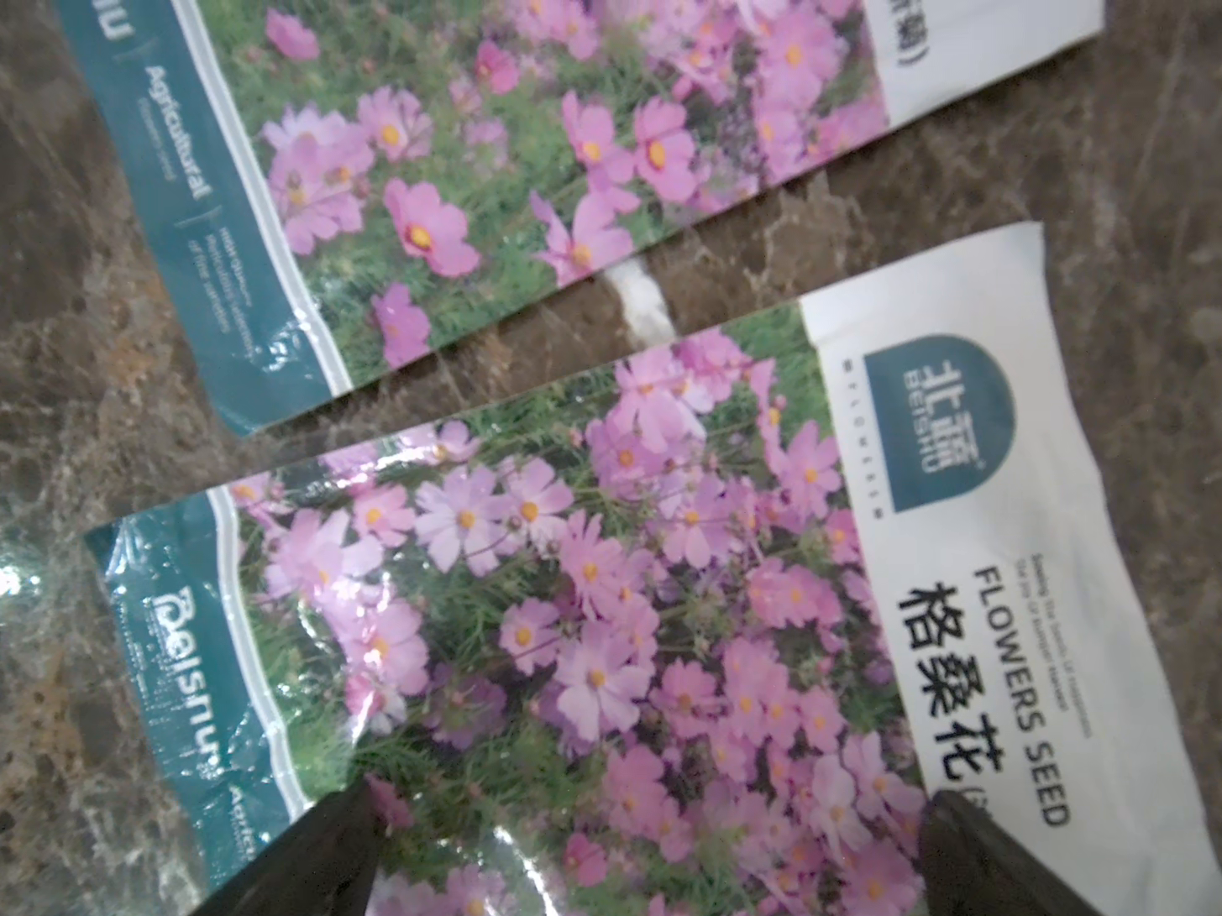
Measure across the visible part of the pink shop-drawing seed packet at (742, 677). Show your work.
True size ~ 17.4 cm
Edges: (195, 834), (1123, 568)
Size in the image = sqrt((1123 - 195)**2 + (834 - 568)**2) = 965 px
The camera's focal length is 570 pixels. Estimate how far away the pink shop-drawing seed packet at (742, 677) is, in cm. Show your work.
Depth = focal length * true size / size in the image = 570 * 17.4 / 965 = 10.3 cm
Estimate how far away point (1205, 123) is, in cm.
9.8
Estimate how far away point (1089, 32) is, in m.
0.095
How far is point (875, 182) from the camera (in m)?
0.100
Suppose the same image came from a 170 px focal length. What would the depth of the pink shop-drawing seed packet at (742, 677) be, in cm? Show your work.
Depth = focal length * true size / size in the image = 170 * 17.4 / 965 = 3.1 cm
